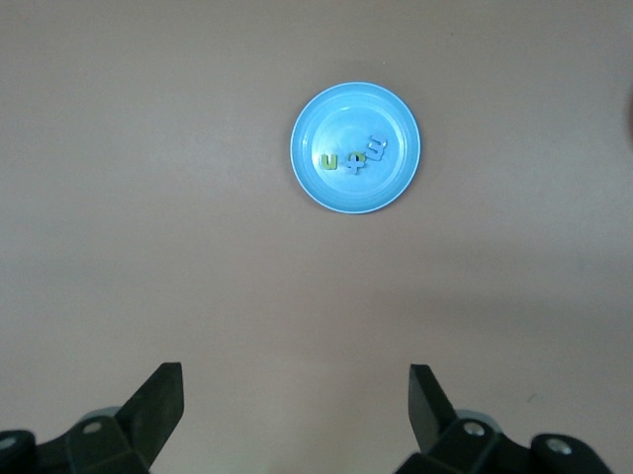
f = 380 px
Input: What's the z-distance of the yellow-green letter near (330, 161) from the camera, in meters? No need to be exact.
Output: 0.61
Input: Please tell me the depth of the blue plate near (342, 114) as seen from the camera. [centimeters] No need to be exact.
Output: 60
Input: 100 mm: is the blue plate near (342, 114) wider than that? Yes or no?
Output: Yes.
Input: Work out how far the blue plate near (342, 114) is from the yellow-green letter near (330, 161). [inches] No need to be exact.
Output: 3
